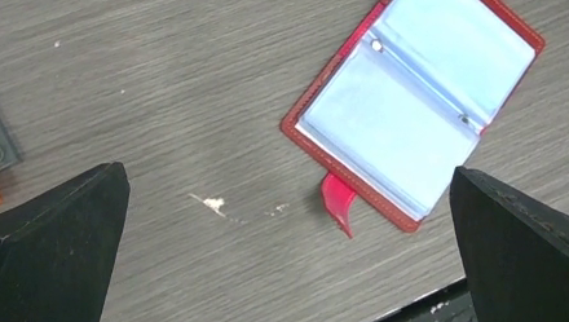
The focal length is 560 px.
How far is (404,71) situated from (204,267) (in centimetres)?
16.5

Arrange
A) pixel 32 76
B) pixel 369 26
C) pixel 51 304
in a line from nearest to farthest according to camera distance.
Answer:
pixel 51 304 < pixel 32 76 < pixel 369 26

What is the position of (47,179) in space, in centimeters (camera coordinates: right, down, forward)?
(-13.1, 0.9, 31.2)

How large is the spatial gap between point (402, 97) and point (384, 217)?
0.242ft

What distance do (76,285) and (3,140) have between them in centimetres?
21.7

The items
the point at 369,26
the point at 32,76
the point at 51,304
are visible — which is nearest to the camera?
the point at 51,304

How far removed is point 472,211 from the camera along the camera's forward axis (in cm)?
13.2

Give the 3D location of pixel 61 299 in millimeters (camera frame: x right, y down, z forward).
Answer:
(-43, 26, 112)

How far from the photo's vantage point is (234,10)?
0.331 m

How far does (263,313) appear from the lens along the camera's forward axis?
12.97 inches

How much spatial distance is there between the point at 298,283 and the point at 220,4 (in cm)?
17.1

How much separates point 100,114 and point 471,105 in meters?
0.223

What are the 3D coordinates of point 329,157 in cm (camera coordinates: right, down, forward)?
(2.7, -0.3, 33.2)

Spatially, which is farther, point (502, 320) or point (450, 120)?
point (450, 120)

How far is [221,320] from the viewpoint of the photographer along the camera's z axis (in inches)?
12.82

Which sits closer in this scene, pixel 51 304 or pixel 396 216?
pixel 51 304

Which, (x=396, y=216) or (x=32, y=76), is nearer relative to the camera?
(x=32, y=76)

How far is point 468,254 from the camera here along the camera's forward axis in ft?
0.444

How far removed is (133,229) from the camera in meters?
0.319

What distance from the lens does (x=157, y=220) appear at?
0.321 metres

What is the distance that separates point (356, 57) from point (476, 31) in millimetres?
82

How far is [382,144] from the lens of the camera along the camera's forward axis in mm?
335

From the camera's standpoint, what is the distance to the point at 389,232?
1.123ft
